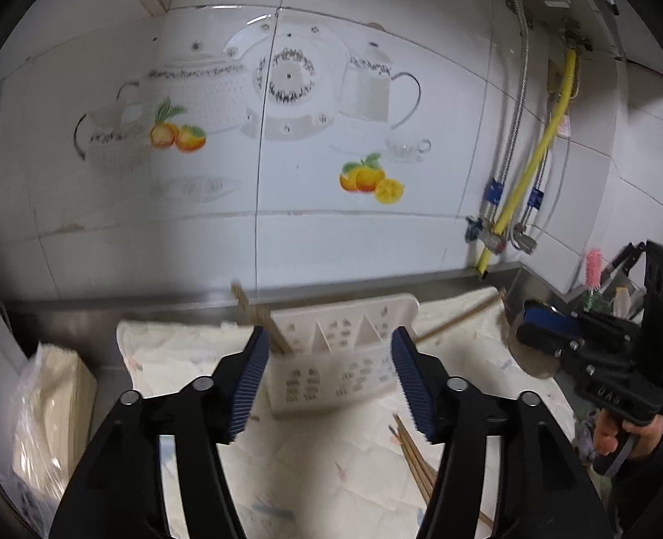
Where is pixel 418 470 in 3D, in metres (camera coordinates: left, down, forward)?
(-0.109, 0.252, 0.249)

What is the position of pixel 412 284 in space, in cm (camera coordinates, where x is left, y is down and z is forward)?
(-13.4, 2.6, 42.8)

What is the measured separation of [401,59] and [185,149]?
0.279 meters

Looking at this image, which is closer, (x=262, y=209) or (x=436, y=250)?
(x=262, y=209)

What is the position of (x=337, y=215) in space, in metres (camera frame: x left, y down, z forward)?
(-0.008, -0.070, 0.340)

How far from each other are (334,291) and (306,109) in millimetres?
245

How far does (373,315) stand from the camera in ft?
1.086

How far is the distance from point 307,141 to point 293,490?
399 millimetres

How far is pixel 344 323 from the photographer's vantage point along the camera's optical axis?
1.047 feet

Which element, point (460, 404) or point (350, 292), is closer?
point (460, 404)

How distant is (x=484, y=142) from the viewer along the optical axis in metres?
0.352

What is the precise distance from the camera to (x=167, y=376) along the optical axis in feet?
0.966

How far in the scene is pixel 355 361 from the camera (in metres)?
0.264

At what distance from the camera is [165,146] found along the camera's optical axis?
0.218 m

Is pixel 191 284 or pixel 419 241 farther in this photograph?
pixel 419 241

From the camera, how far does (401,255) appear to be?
16.45 inches

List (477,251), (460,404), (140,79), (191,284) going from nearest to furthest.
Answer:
(460,404)
(140,79)
(191,284)
(477,251)

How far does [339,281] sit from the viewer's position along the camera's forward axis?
0.400 meters

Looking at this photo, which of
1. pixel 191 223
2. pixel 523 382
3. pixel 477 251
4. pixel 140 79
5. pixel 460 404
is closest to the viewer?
pixel 460 404

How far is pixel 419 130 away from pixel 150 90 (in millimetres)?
333

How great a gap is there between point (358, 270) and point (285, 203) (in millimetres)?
159

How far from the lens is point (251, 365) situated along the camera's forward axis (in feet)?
0.319

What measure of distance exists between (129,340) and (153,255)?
4.73 inches
